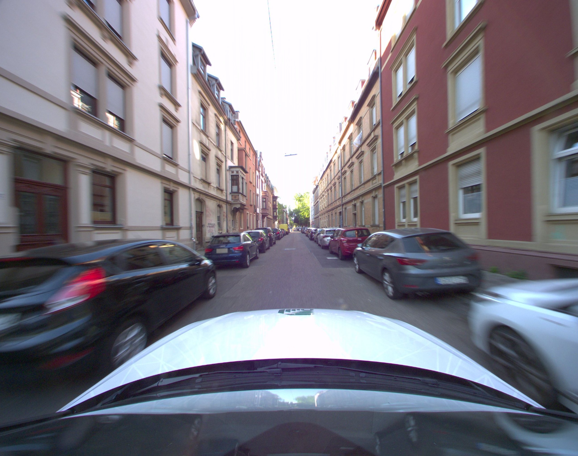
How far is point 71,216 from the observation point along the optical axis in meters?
6.19

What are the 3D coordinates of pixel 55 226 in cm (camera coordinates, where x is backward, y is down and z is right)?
(-588, 0, -646)

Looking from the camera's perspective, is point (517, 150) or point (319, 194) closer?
point (517, 150)

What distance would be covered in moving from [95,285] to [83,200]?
241 inches

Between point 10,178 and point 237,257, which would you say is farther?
point 237,257

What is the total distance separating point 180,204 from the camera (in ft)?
38.8

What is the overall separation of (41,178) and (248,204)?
796 inches

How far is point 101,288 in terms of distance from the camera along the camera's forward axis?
218 cm

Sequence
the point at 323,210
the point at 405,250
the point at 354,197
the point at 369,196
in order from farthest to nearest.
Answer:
the point at 323,210
the point at 354,197
the point at 369,196
the point at 405,250

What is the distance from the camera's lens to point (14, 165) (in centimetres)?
483

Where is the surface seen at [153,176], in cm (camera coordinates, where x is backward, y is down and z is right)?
(-960, -221, -620)

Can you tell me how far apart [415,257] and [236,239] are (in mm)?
6341

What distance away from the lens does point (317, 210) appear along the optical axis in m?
55.5

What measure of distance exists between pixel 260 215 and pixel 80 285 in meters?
37.0

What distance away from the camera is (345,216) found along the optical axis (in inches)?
989

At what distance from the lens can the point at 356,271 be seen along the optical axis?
287 inches

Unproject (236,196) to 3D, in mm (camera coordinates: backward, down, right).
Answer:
(-20827, -2929, -5411)

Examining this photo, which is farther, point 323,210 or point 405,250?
point 323,210

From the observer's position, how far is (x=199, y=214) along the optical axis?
14.6 m

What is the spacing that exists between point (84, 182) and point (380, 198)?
1461 centimetres

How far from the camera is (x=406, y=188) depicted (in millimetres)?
11192

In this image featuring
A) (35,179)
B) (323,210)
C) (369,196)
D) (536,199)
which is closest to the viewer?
(536,199)

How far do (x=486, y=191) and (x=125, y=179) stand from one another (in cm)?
1210
